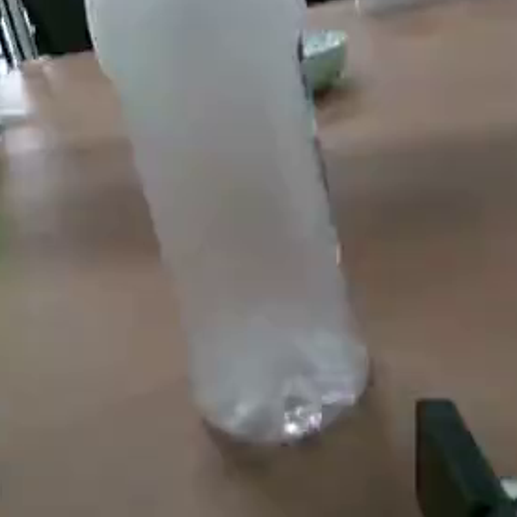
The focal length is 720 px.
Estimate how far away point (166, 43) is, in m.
0.269
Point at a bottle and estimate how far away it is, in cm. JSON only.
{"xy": [196, 0], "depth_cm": 26.7}
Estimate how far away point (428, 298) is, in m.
0.403
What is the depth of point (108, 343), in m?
0.429
